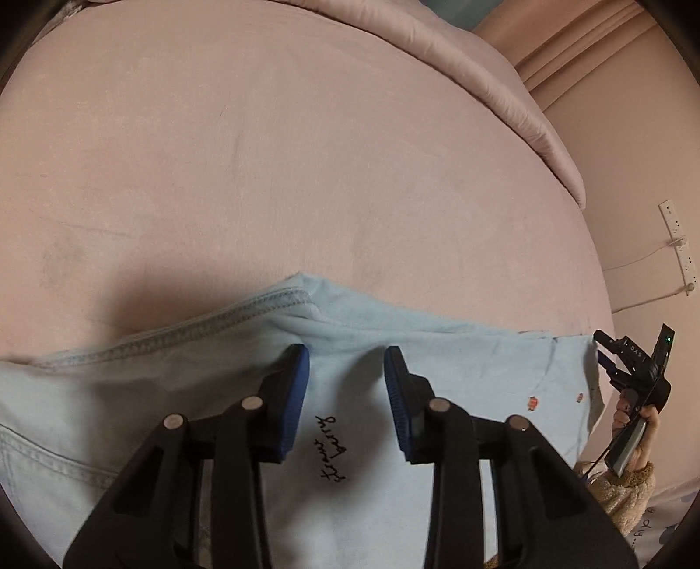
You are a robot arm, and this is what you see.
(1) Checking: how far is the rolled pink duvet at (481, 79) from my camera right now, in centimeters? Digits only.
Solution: 34.7
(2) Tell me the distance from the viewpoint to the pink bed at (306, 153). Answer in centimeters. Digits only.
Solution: 14.2
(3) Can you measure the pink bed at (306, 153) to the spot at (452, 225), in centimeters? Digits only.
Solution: 11.4
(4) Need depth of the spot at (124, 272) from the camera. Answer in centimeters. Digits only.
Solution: 7.9
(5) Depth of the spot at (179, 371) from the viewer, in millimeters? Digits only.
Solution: 85
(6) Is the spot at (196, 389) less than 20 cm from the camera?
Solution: Yes.
